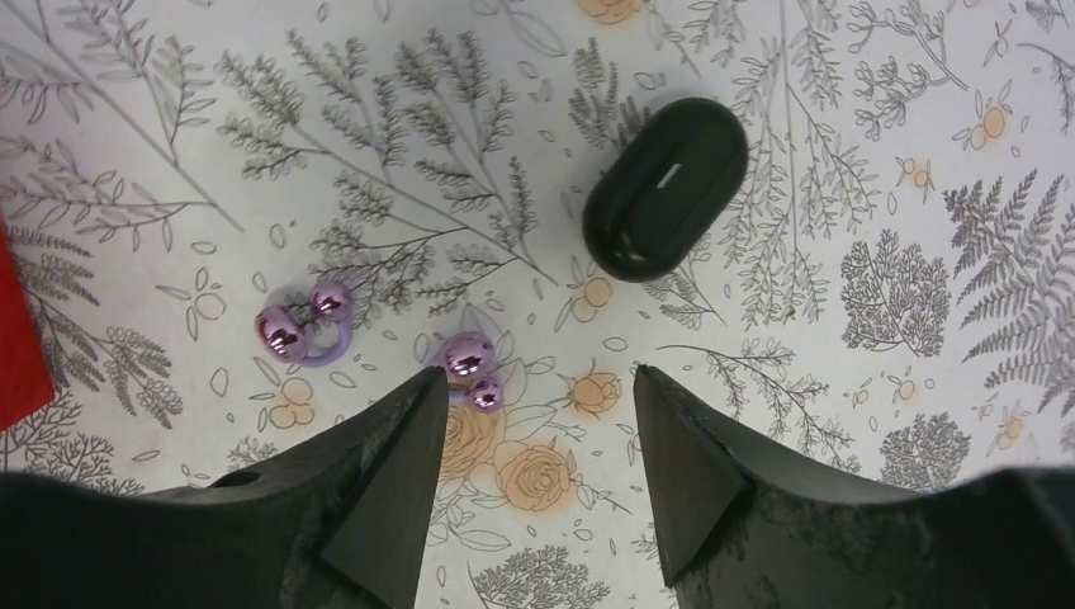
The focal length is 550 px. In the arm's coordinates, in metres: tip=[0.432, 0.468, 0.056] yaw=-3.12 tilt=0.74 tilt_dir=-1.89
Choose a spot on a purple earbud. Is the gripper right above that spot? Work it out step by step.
Purple earbud: at (285, 339)
Going straight down, the gripper lands at: (502, 339)
Offset right in the picture ≈ -0.069 m
Offset up in the picture ≈ 0.007 m
Picture right, in the arm's axes = (cos(yaw), sin(yaw)) = (cos(-3.12), sin(-3.12)) = (-1.000, -0.022)
Picture up, in the arm's axes = (-sin(yaw), cos(yaw)) = (0.022, -1.000)
Move = offset right × picture right + offset up × picture up = -0.069 × (-1.000, -0.022) + 0.007 × (0.022, -1.000) = (0.069, -0.005) m
Target = tip + move = (0.432, 0.468) + (0.069, -0.005) = (0.501, 0.463) m
Distance to move = √(0.069² + (-0.005)²) = 0.069 m
Lined up (within 0.02 m)? 0.069 ≥ 0.02, so no
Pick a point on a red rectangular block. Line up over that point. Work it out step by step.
Red rectangular block: at (28, 392)
Going straight down, the gripper lands at: (502, 339)
Offset right in the picture ≈ -0.134 m
Offset up in the picture ≈ -0.002 m
Picture right, in the arm's axes = (cos(yaw), sin(yaw)) = (cos(-3.12), sin(-3.12)) = (-1.000, -0.022)
Picture up, in the arm's axes = (-sin(yaw), cos(yaw)) = (0.022, -1.000)
Move = offset right × picture right + offset up × picture up = -0.134 × (-1.000, -0.022) + (-0.002) × (0.022, -1.000) = (0.134, 0.005) m
Target = tip + move = (0.432, 0.468) + (0.134, 0.005) = (0.566, 0.473) m
Distance to move = √(0.134² + 0.005²) = 0.134 m
Lined up before the move (within 0.02 m)? 0.134 ≥ 0.02, so no
